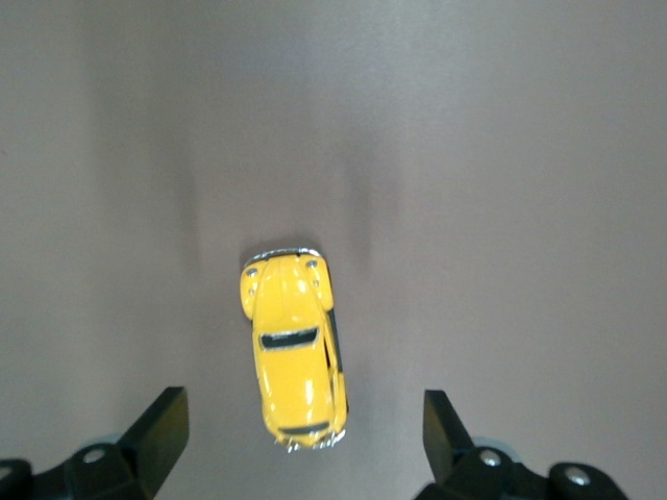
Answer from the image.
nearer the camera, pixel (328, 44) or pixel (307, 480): Pixel (328, 44).
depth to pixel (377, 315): 23 cm.
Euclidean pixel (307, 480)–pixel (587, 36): 29 cm.
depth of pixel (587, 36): 21 cm.
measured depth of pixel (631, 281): 23 cm.
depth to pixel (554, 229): 22 cm.
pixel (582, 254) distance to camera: 22 cm.
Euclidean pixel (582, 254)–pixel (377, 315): 12 cm.
